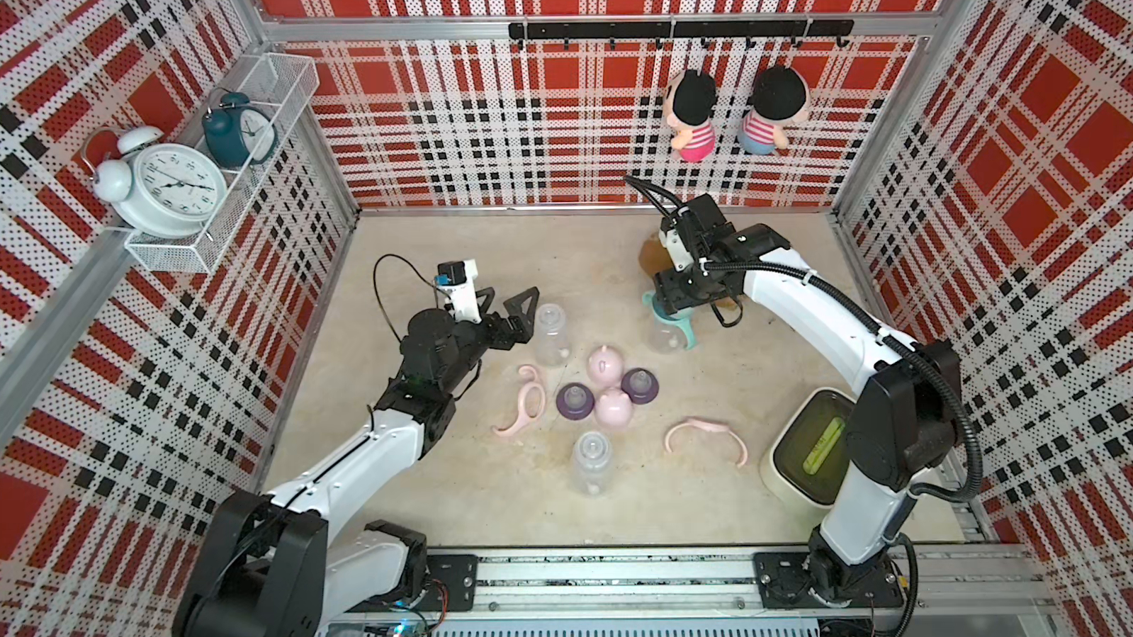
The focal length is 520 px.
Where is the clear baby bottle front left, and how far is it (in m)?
(594, 465), 0.737 m
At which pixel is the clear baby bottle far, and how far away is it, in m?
(659, 336), 0.996 m
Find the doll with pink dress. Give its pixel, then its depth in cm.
(691, 96), 96.1 cm
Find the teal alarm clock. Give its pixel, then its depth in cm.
(239, 132), 72.4 cm
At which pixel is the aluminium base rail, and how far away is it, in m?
(689, 601), 0.743 m
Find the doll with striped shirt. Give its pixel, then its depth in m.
(780, 100), 0.939 m
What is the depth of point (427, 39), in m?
0.950
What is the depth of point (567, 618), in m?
0.732
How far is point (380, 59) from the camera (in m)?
0.981
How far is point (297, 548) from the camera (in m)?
0.411
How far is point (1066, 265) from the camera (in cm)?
70.7
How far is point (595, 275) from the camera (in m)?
1.120
